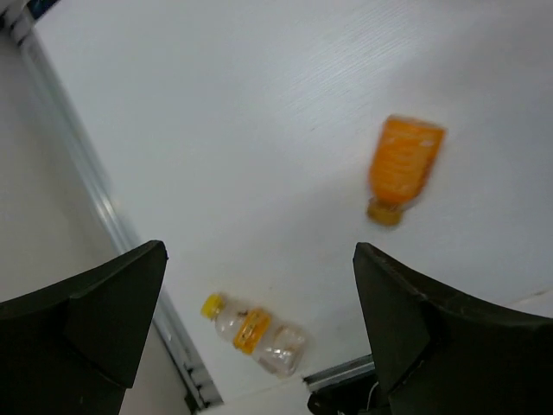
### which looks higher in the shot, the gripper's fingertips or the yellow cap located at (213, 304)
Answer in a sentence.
In the shot, the gripper's fingertips appear higher than the yellow cap located at (213, 304).

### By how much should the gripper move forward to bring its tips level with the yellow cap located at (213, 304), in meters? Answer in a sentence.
Along where the gripper points, the separation between its tips and the yellow cap located at (213, 304) is 0.108 meters.

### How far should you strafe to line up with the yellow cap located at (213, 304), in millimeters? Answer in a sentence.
To be in line with the yellow cap located at (213, 304), the fingertips should slide 70 millimeters left.

